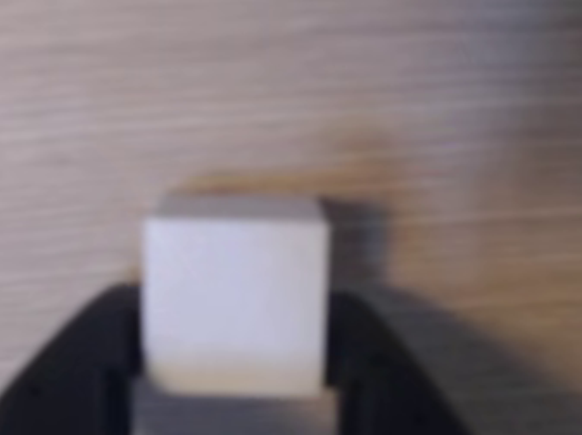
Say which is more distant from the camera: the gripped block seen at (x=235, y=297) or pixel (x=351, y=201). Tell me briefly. pixel (x=351, y=201)
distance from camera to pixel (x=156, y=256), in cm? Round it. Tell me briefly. Depth: 11 cm.
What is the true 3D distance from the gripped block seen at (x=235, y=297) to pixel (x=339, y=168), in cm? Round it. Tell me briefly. About 3 cm apart.
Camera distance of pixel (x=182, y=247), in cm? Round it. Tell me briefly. Its depth is about 11 cm.
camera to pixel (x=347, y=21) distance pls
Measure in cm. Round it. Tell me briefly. About 13 cm from the camera.
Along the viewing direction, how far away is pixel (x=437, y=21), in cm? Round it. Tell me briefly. Roughly 13 cm.
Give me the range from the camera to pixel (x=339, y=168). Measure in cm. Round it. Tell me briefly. It's 13 cm away.
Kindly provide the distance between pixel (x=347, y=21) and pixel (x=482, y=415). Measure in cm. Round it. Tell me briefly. 8 cm
